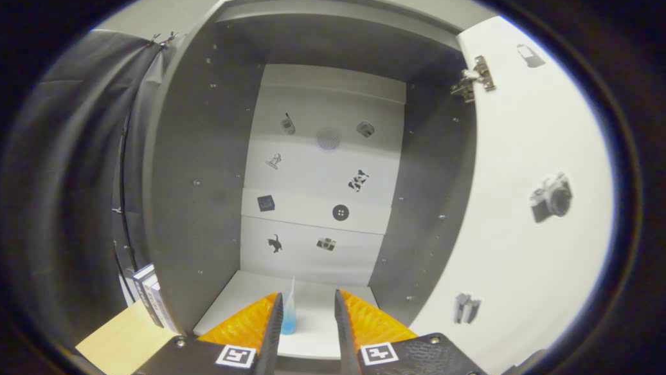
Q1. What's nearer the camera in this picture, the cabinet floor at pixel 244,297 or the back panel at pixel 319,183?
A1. the cabinet floor

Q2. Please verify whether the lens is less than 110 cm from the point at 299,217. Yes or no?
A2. yes

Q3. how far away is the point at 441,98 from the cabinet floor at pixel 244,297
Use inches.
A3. about 21.9 in

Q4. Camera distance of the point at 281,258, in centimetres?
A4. about 46.0 cm

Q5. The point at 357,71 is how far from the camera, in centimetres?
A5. about 45.1 cm

